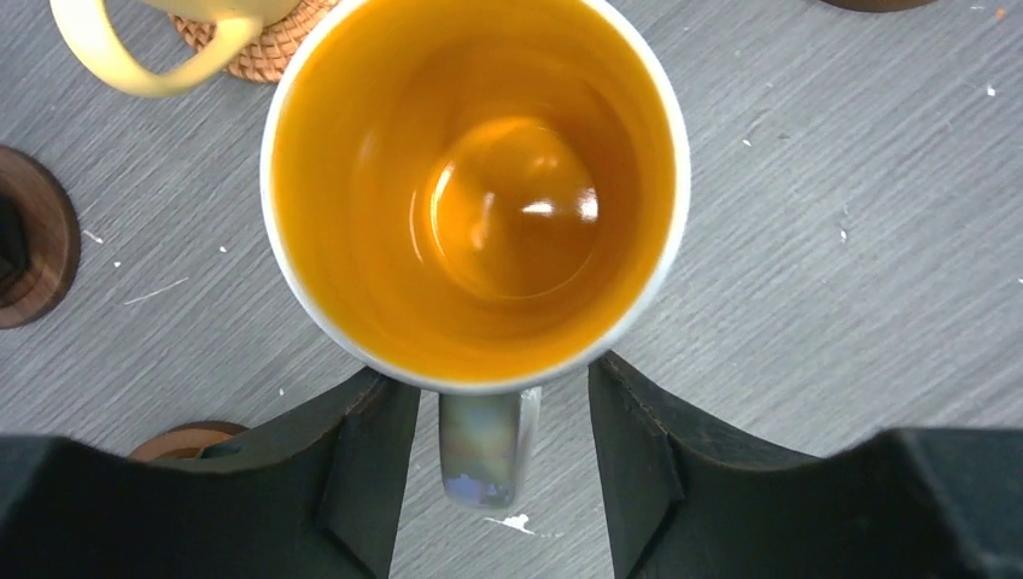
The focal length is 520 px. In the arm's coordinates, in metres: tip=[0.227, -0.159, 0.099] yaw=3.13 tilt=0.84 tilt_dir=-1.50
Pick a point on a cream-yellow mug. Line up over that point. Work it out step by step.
Cream-yellow mug: pixel (94, 41)
Where the gripper would land: (502, 355)
Error right in the picture ≈ -0.109 m
Error up in the picture ≈ 0.086 m
Picture right, in the arm's axes = (cos(yaw), sin(yaw)) = (cos(3.13), sin(3.13)) = (-1.000, 0.012)
Picture up, in the arm's axes = (-sin(yaw), cos(yaw)) = (-0.012, -1.000)
Move = error right × picture right + error up × picture up = -0.109 × (-1.000, 0.012) + 0.086 × (-0.012, -1.000) = (0.108, -0.087) m
Goal = tip + move = (0.227, -0.159) + (0.108, -0.087) = (0.335, -0.246) m
Distance to move = √(0.108² + (-0.087)²) = 0.139 m
Lined up before moving (within 0.02 m)? 0.139 ≥ 0.02, so no
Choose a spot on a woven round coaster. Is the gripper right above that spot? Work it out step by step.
Woven round coaster: pixel (261, 60)
Where the gripper would land: (502, 355)
Error right in the picture ≈ -0.116 m
Error up in the picture ≈ 0.118 m
Picture right, in the arm's axes = (cos(yaw), sin(yaw)) = (cos(3.13), sin(3.13)) = (-1.000, 0.012)
Picture up, in the arm's axes = (-sin(yaw), cos(yaw)) = (-0.012, -1.000)
Move = error right × picture right + error up × picture up = -0.116 × (-1.000, 0.012) + 0.118 × (-0.012, -1.000) = (0.115, -0.119) m
Goal = tip + move = (0.227, -0.159) + (0.115, -0.119) = (0.342, -0.278) m
Distance to move = √(0.115² + (-0.119)²) = 0.165 m
Lined up (within 0.02 m)? 0.165 ≥ 0.02, so no
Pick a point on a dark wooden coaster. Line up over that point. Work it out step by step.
Dark wooden coaster: pixel (36, 288)
Where the gripper would land: (502, 355)
Error right in the picture ≈ -0.234 m
Error up in the picture ≈ 0.015 m
Picture right, in the arm's axes = (cos(yaw), sin(yaw)) = (cos(3.13), sin(3.13)) = (-1.000, 0.012)
Picture up, in the arm's axes = (-sin(yaw), cos(yaw)) = (-0.012, -1.000)
Move = error right × picture right + error up × picture up = -0.234 × (-1.000, 0.012) + 0.015 × (-0.012, -1.000) = (0.234, -0.018) m
Goal = tip + move = (0.227, -0.159) + (0.234, -0.018) = (0.461, -0.177) m
Distance to move = √(0.234² + (-0.018)²) = 0.235 m
Lined up before moving (within 0.02 m)? 0.235 ≥ 0.02, so no
